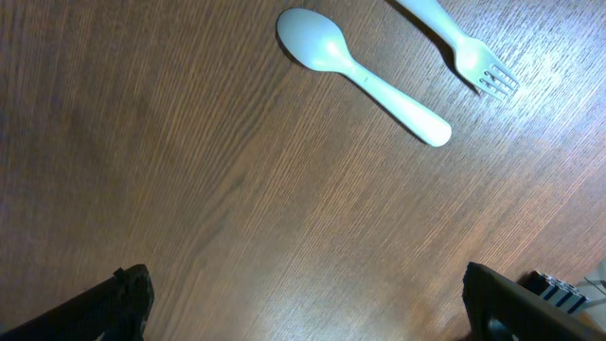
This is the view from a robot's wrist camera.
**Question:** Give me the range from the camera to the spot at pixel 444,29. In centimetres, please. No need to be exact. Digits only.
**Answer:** 21

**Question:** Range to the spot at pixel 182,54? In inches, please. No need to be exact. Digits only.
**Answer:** 9

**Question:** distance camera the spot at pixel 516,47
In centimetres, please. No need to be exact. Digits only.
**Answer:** 23

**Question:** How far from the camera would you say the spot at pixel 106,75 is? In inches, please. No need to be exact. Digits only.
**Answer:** 9

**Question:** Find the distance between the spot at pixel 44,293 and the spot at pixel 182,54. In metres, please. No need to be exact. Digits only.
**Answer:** 0.27

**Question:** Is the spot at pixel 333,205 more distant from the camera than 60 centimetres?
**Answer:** no

